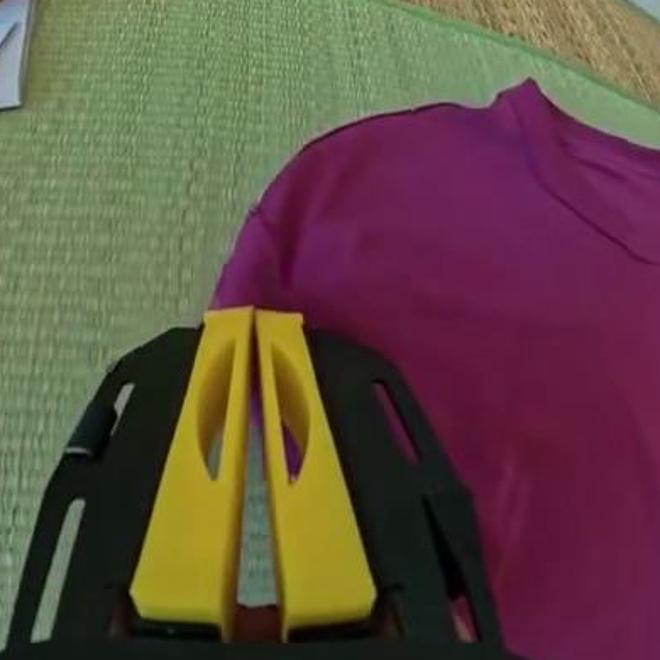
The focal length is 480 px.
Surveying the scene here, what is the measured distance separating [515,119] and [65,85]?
1.013 feet

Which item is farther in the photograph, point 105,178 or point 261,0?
point 261,0

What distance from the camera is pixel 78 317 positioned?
0.203m

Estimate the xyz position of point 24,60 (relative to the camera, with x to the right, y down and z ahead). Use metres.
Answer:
(-0.185, -0.172, 0.230)

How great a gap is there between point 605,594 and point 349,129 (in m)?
0.341

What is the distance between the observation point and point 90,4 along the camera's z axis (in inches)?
10.42

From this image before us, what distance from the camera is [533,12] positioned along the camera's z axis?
44.6 cm

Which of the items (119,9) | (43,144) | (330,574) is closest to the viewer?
(330,574)

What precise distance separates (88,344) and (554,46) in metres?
0.521

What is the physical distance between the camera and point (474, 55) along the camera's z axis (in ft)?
1.201

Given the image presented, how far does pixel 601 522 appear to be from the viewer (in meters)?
0.272

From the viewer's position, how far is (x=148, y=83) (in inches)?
10.10

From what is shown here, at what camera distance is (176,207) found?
9.32 inches

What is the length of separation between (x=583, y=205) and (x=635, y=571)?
261 millimetres

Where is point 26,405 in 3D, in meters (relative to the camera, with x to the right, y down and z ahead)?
(-0.134, 0.034, 0.183)

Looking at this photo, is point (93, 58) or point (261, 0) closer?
point (93, 58)

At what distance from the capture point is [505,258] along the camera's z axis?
11.80 inches

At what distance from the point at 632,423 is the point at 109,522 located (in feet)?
1.114

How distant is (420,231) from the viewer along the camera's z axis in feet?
0.941

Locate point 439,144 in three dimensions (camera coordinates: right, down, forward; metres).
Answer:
(0.074, -0.121, 0.300)

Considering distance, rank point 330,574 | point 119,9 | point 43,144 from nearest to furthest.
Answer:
1. point 330,574
2. point 43,144
3. point 119,9

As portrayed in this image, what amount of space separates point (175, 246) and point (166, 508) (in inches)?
7.14
